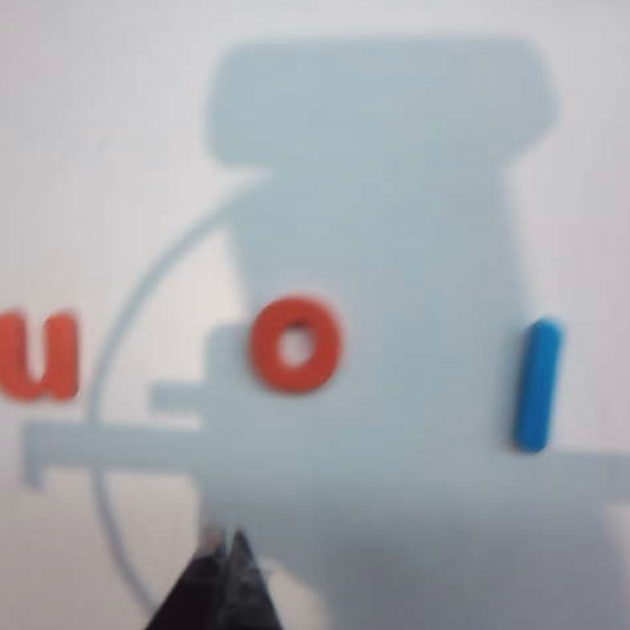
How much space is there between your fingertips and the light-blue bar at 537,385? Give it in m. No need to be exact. 0.09 m.
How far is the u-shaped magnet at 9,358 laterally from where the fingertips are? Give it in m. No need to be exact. 0.07 m to the left.
